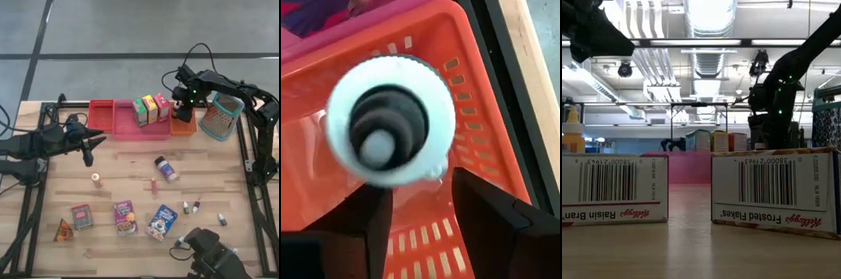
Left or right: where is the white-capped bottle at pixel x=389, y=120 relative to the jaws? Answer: left
